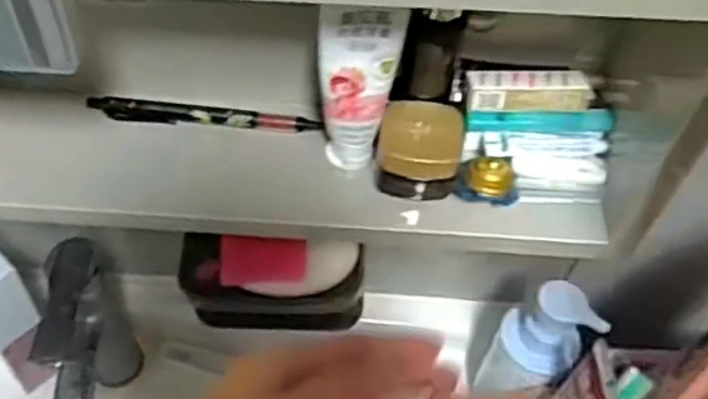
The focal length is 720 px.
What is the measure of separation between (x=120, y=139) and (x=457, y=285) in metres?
0.334

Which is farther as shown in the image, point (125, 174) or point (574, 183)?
point (125, 174)

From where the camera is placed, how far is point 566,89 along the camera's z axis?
1.299 feet

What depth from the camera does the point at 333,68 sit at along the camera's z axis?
0.368 m

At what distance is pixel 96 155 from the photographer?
0.461m

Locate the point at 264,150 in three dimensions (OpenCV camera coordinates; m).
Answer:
(-0.063, -0.034, 0.496)

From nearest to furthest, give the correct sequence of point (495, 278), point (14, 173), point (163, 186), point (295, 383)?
1. point (295, 383)
2. point (14, 173)
3. point (163, 186)
4. point (495, 278)

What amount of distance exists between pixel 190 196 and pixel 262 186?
5.0 cm

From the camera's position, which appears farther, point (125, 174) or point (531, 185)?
point (125, 174)

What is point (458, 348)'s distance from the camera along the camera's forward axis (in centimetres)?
66.3

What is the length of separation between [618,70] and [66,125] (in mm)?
337

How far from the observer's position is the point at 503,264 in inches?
25.56

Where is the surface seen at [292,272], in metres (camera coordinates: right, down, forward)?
(-0.044, 0.051, 0.506)

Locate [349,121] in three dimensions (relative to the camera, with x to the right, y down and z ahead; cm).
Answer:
(-0.3, -4.2, 39.0)

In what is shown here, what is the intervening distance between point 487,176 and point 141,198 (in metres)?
0.227

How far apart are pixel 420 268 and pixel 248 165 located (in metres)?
0.230

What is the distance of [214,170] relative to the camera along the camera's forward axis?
48.8 cm

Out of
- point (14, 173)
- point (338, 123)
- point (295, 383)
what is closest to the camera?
point (295, 383)

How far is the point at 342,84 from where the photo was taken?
0.375 meters

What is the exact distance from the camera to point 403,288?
0.663m

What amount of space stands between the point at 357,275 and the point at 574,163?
17.3 cm

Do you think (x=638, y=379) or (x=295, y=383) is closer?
(x=295, y=383)

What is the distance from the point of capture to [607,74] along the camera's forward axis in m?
0.422
